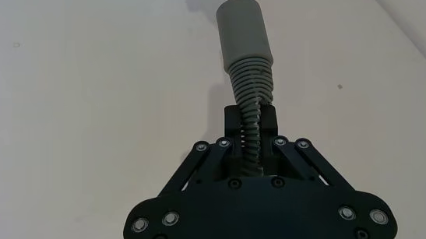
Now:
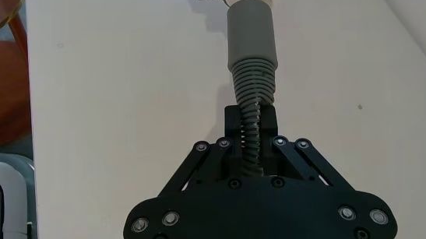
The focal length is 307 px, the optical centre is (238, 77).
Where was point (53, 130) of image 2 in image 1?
[15, 132]
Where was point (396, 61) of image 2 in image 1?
[373, 37]
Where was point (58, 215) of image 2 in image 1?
[24, 221]
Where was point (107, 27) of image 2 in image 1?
[71, 21]
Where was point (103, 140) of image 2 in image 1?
[72, 138]
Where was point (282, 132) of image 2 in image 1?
hidden
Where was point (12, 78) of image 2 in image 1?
out of view
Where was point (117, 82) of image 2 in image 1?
[85, 78]
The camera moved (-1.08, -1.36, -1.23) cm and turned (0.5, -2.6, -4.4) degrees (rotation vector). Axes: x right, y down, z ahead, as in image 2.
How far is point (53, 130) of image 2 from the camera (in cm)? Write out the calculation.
Match in image 1: (15, 132)
Lens distortion: small
With the camera's turn undone = (15, 132) rotated by (-0.5, 2.6, 4.4) degrees = (32, 117)
Disparity in x = 32 - 53 = -21 px
Pixels from centre = 32 - 238 = -206 px
Depth = (focal length * move right - pixels from centre * move ahead) / disparity = (307 * (-1.08) - (-206) * (-1.23)) / (-21) = (-331.56 - 253.38) / (-21) = -584.94 / (-21) = 27.9 cm
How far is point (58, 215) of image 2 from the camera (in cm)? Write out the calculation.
Match in image 1: (24, 221)
Lens distortion: small
With the camera's turn undone = (24, 221) rotated by (-0.5, 2.6, 4.4) degrees = (33, 204)
Disparity in x = 33 - 58 = -25 px
Pixels from centre = 33 - 238 = -205 px
Depth = (focal length * move right - pixels from centre * move ahead) / disparity = (307 * (-1.08) - (-205) * (-1.23)) / (-25) = (-331.56 - 252.15) / (-25) = -583.71 / (-25) = 23.3 cm
